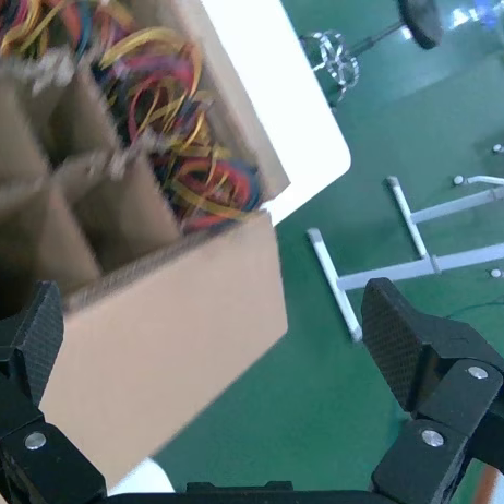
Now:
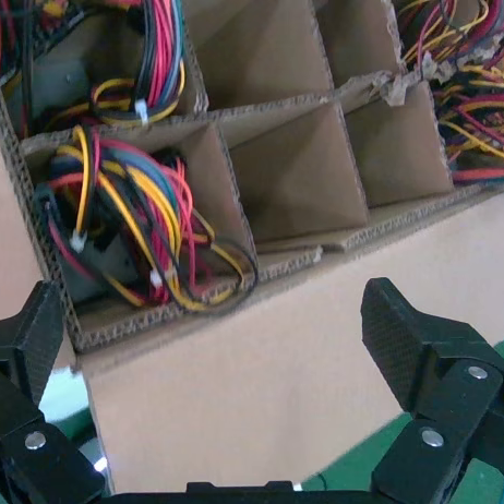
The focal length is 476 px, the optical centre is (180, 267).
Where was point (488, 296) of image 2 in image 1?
[235, 319]
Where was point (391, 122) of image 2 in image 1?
[128, 188]
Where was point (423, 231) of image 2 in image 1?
[146, 279]
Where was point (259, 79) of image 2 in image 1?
[0, 166]
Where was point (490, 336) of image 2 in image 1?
[251, 351]
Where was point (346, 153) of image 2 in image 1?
[70, 224]
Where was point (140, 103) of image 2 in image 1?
out of view
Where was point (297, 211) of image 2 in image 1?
[53, 275]
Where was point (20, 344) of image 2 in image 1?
on the gripper
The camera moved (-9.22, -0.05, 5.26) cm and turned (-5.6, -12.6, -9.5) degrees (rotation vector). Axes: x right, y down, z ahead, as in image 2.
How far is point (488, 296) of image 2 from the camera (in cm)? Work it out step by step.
Match in image 1: (235, 319)
Lens distortion: small
Without the rotation = (235, 319) rotated by (5.6, 12.6, 9.5) degrees = (338, 291)
Shift in x = 338 - 488 = -150 px
Pixels from centre = 338 - 180 = 158 px
Depth = (focal length * move right - pixels from centre * move ahead) / shift = (476 * (-9.22) - 158 * 5.26) / (-150) = (-4388.72 - 831.08) / (-150) = -5219.8 / (-150) = 34.8 cm
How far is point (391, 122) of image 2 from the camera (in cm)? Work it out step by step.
Match in image 1: (128, 188)
Lens distortion: small
Without the rotation = (128, 188) rotated by (5.6, 12.6, 9.5) degrees = (251, 140)
Shift in x = 251 - 391 = -140 px
Pixels from centre = 251 - 180 = 71 px
Depth = (focal length * move right - pixels from centre * move ahead) / shift = (476 * (-9.22) - 71 * 5.26) / (-140) = (-4388.72 - 373.46) / (-140) = -4762.18 / (-140) = 34.0 cm
